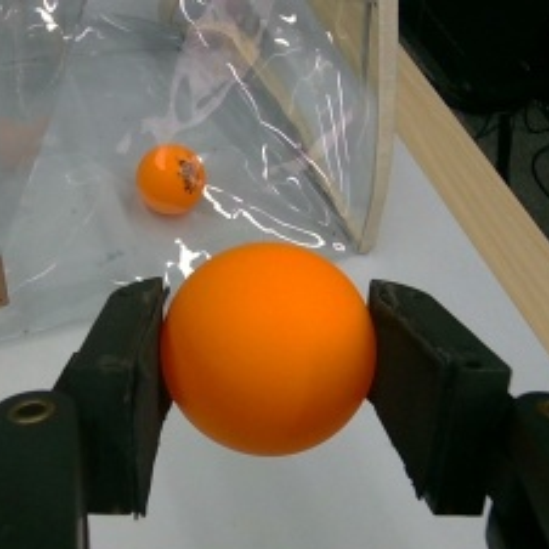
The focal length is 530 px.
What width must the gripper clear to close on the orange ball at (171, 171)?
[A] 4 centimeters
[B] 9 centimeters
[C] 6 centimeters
A
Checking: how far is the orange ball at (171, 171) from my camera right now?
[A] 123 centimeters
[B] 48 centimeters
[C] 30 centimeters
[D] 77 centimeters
C
